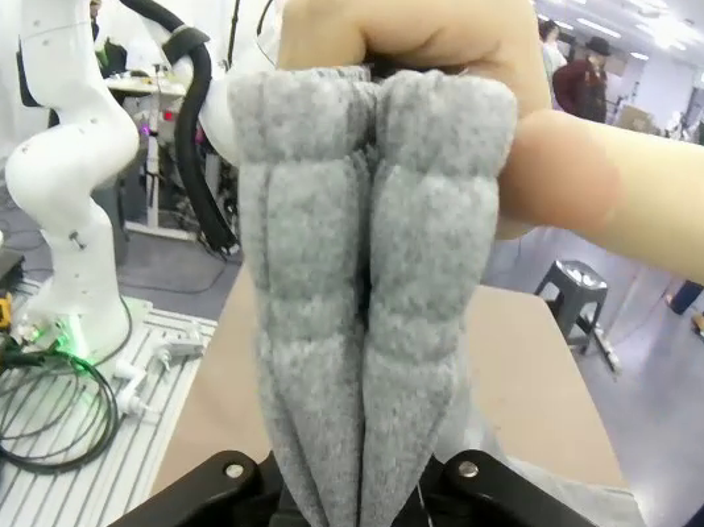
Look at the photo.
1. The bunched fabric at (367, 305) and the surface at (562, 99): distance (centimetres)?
396 cm.
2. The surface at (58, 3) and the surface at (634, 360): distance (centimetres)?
275 cm.
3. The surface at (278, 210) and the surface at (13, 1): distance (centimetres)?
357 cm.
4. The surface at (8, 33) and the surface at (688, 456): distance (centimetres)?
454 cm.
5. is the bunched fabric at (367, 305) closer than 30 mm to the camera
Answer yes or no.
No.
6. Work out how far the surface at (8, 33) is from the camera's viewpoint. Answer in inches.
92 in.
